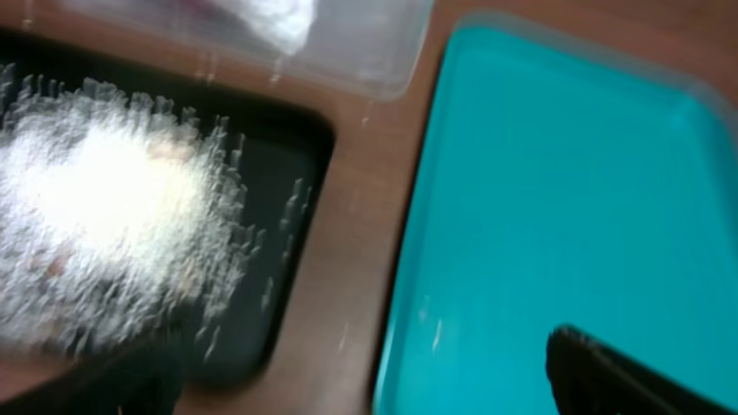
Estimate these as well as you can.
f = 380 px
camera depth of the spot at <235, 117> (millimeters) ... 283
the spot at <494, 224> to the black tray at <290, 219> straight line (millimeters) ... 155
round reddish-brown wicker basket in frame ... No
